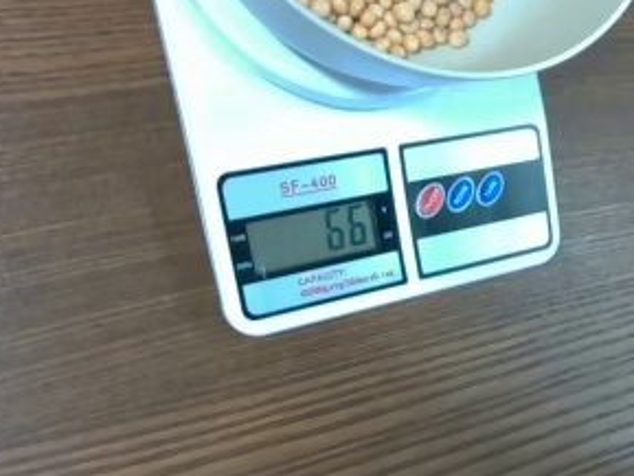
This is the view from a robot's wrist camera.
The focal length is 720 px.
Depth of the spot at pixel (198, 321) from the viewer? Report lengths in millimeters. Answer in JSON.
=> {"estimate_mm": 282}
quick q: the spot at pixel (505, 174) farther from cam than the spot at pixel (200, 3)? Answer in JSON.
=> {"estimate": true}
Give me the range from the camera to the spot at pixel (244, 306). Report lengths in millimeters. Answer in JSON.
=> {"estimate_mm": 271}
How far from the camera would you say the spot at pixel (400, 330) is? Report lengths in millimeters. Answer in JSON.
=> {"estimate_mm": 303}
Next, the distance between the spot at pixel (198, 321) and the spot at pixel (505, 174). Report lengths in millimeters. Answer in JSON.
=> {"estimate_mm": 140}
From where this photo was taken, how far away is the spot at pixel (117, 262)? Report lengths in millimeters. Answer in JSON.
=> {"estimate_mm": 276}
